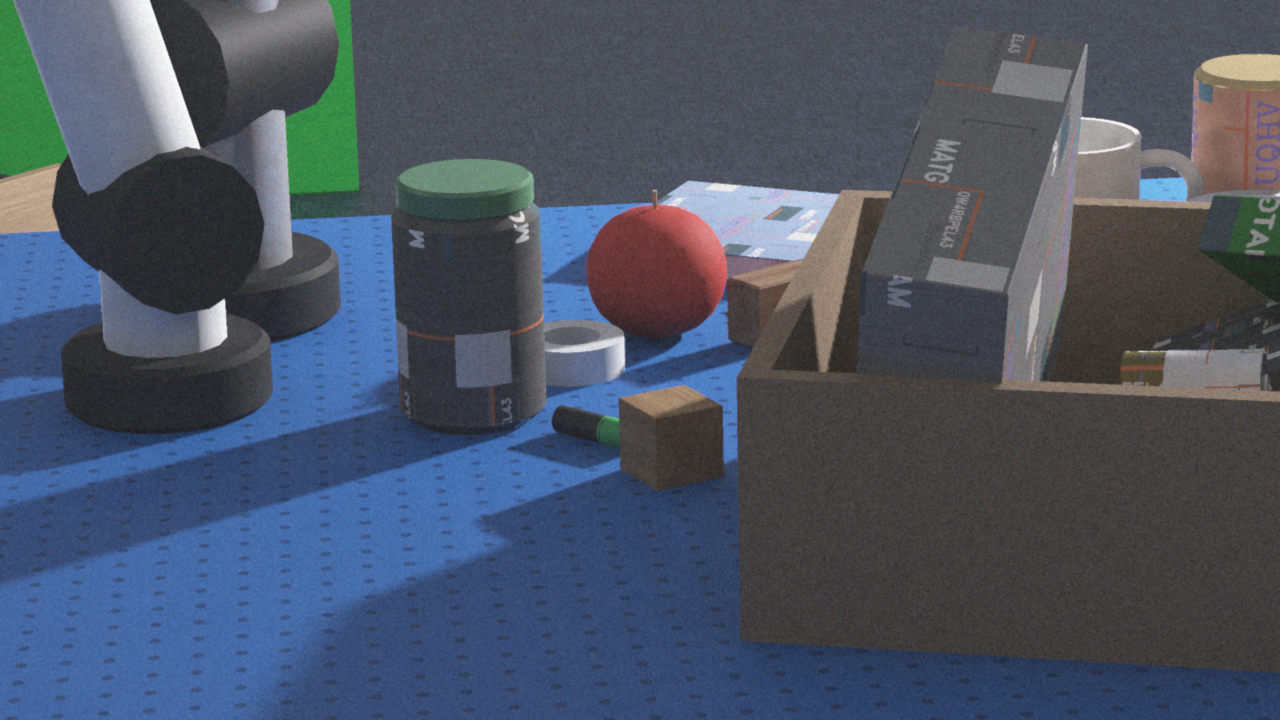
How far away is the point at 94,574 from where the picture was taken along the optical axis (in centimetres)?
162.2

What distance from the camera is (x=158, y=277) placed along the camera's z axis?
1.783 metres

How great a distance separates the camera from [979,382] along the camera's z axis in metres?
1.477

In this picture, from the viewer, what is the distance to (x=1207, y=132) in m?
2.030

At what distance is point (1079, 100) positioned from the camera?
63.32 inches

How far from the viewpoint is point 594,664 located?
1.509 meters

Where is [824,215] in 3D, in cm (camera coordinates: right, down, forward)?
(11.0, -8.6, 210.2)

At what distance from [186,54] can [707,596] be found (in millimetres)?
498

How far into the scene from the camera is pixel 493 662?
1.514 meters

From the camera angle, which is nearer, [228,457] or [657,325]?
[228,457]

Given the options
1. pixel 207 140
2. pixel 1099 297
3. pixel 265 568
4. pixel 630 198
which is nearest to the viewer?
pixel 265 568

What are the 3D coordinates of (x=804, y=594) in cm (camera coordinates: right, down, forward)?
(7.1, 10.1, 151.4)

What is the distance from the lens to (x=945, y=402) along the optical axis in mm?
1474

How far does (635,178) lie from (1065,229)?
314.3 centimetres

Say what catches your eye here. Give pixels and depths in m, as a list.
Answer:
- battery (586, 425): 1.774 m

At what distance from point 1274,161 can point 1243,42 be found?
3502mm

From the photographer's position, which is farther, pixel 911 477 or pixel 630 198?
pixel 630 198

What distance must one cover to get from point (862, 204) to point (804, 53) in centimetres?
371.9
